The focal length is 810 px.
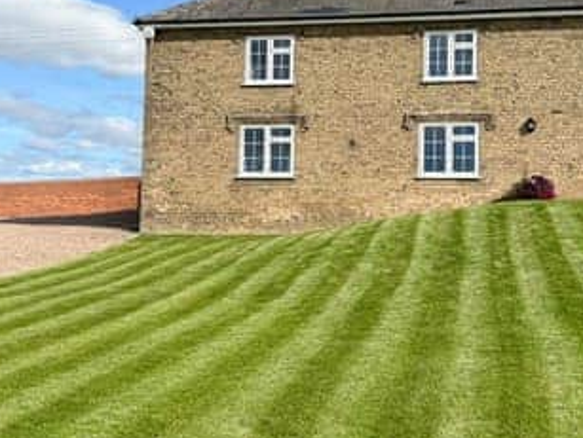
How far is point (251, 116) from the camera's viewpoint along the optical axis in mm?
25911

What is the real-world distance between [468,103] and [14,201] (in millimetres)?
24115

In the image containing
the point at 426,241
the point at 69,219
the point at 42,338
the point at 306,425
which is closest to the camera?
the point at 306,425

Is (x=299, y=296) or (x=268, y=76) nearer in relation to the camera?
(x=299, y=296)

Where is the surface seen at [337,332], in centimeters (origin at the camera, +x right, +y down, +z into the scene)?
(63, 154, 1113)

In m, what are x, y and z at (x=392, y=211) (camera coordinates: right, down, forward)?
(3.12, -0.26, 24.88)

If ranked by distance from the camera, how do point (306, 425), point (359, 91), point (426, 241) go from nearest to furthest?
1. point (306, 425)
2. point (426, 241)
3. point (359, 91)

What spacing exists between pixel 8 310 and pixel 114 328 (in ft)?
9.18

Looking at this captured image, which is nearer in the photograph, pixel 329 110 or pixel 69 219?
pixel 329 110

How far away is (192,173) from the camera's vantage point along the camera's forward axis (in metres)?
26.4

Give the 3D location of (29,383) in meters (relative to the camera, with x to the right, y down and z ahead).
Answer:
(-2.75, 1.72, 8.65)

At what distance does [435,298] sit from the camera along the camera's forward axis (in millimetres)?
13171

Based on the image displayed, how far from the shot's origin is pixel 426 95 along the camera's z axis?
24.7 m

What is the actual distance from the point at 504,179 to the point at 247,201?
8.06m

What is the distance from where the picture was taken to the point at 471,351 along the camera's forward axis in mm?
9915

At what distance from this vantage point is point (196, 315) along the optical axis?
41.3 ft

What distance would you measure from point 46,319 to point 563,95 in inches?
677

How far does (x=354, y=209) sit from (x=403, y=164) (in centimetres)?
209

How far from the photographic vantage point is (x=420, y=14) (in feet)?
80.1

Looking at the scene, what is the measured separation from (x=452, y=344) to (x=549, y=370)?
1557 mm

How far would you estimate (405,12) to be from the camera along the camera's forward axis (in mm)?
24575

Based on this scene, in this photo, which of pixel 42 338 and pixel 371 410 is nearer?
pixel 371 410

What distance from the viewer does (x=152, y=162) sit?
87.4 ft
